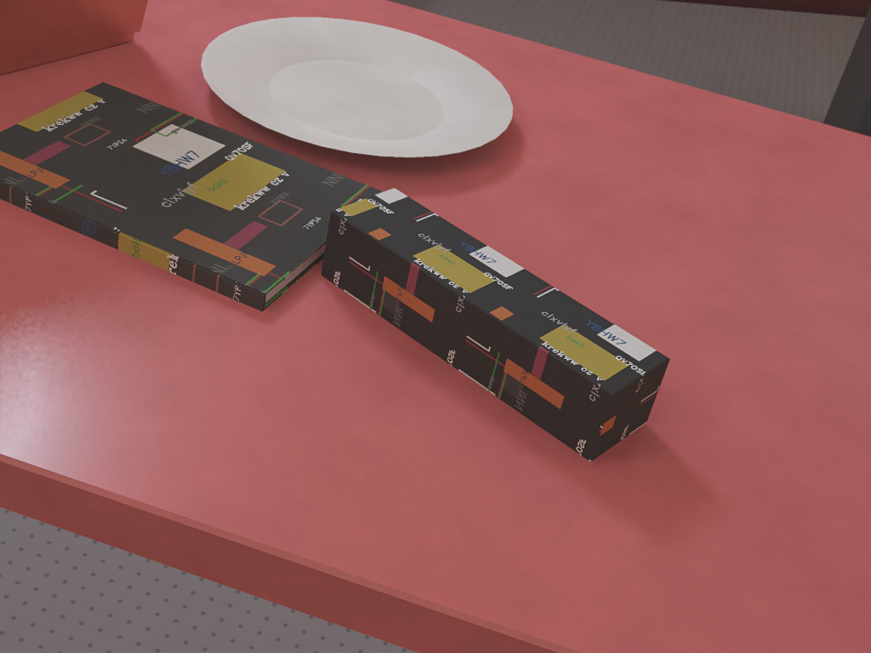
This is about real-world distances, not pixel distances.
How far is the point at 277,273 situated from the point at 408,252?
0.069 meters

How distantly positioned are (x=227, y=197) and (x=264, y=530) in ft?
0.789

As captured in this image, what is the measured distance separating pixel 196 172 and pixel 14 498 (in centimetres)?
24.3

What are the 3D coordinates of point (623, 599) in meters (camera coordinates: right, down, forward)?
(0.075, 0.110, 0.486)

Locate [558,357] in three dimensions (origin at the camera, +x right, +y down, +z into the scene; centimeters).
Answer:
(5.5, 1.4, 54.5)

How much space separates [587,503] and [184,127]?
347 mm

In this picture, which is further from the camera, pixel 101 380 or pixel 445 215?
pixel 445 215

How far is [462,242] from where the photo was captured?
0.611 metres

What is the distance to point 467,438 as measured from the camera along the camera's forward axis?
1.806 ft

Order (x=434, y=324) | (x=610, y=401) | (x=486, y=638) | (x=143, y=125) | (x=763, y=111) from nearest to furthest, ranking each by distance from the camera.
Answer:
1. (x=486, y=638)
2. (x=610, y=401)
3. (x=434, y=324)
4. (x=143, y=125)
5. (x=763, y=111)

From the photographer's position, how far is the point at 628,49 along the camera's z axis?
3.336 m

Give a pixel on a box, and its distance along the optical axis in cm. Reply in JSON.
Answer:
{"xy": [494, 321], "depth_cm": 56.3}

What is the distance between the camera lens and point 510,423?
22.26 inches

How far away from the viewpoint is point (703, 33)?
3559 millimetres

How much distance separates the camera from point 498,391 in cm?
57.6

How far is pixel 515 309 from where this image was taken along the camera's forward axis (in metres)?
0.570

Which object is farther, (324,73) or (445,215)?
(324,73)

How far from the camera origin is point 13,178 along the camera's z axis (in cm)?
63.9
